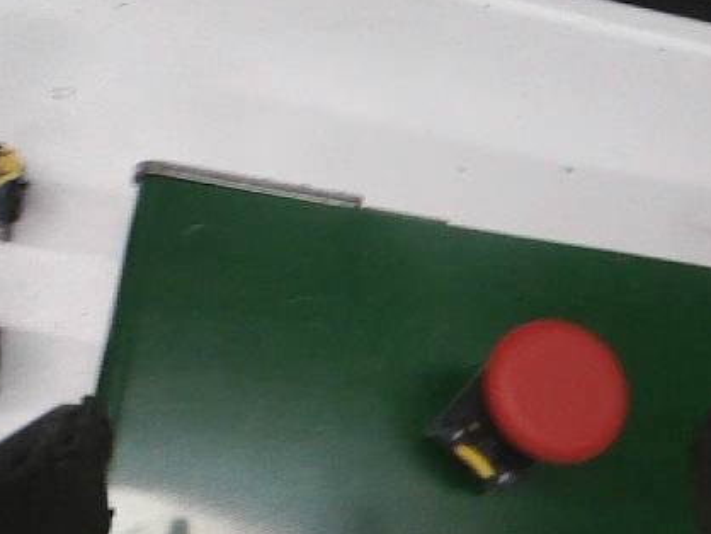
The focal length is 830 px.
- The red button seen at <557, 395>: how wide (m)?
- 0.039 m
